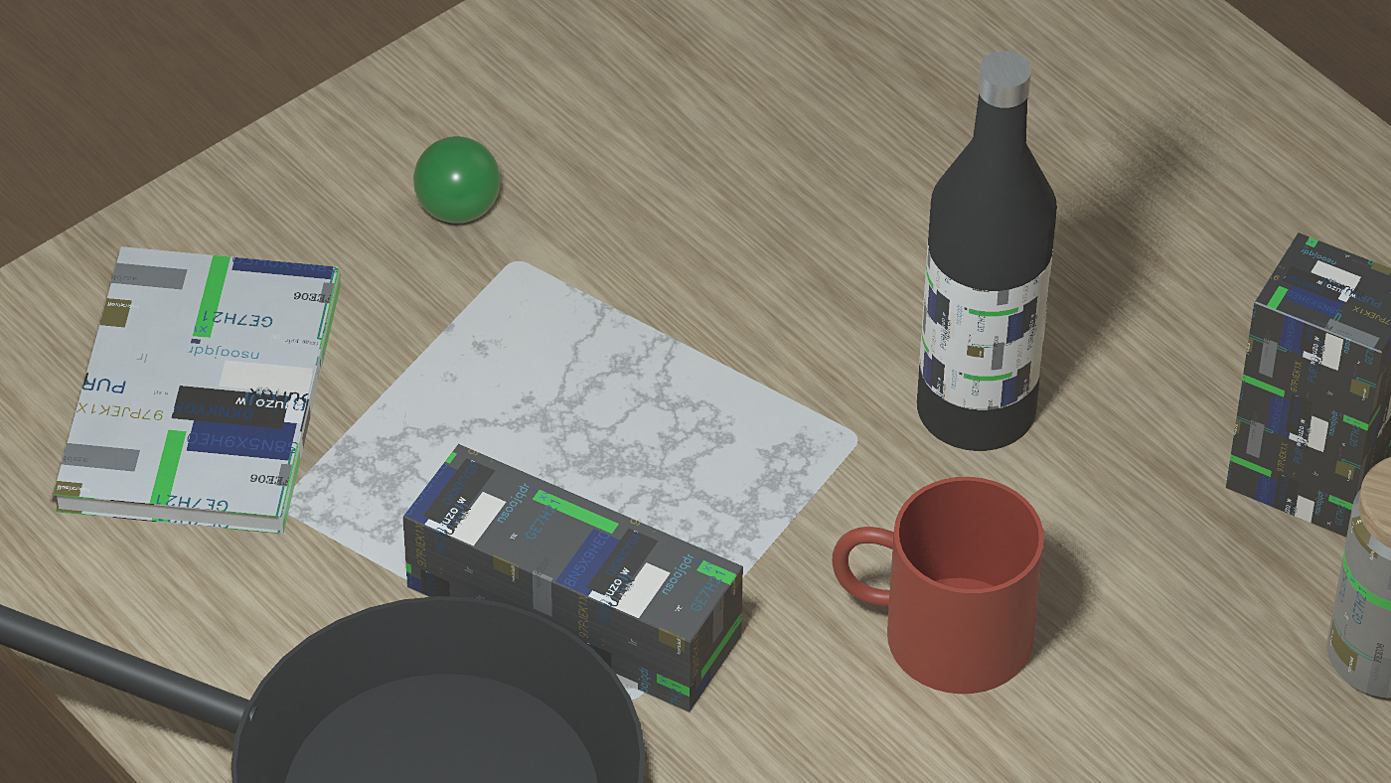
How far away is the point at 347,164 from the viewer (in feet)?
9.73

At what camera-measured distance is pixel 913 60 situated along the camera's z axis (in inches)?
119.44

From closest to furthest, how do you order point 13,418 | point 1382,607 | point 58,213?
point 1382,607, point 13,418, point 58,213

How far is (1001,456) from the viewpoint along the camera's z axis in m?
2.81

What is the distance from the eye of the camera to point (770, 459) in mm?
2802

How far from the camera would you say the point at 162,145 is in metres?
3.94

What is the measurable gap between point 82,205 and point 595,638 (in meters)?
1.35

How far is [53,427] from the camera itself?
2.81m

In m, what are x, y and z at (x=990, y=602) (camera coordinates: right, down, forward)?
(0.172, 0.124, 2.619)

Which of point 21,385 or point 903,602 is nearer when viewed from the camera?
point 903,602

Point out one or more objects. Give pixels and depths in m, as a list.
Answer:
- ball (456, 179): 2.890 m
- box (577, 572): 2.653 m

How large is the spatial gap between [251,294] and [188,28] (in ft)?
3.99

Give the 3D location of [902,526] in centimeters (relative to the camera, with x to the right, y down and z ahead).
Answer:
(12.3, 8.0, 265.9)

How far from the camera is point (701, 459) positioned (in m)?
2.80

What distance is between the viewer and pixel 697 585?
2.65 metres

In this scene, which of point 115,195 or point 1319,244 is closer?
point 1319,244

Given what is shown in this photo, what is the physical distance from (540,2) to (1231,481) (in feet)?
2.02

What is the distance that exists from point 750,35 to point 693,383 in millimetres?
316
